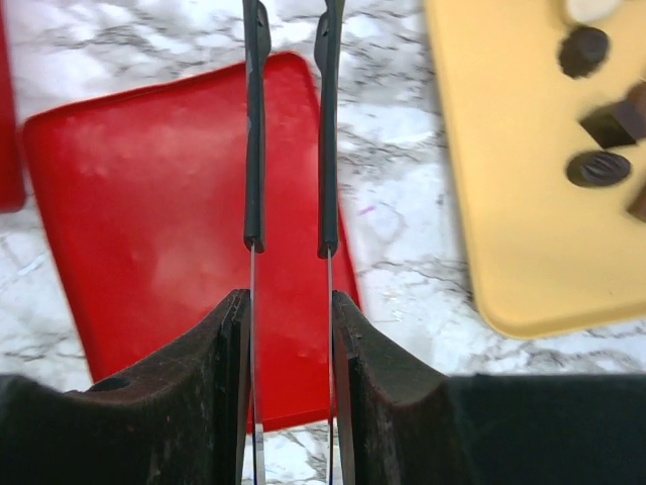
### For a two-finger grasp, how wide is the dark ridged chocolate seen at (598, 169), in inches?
Approximately 0.9 inches

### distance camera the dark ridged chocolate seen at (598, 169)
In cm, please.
Approximately 27.1 centimetres

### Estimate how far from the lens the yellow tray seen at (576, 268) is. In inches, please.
Approximately 11.7 inches

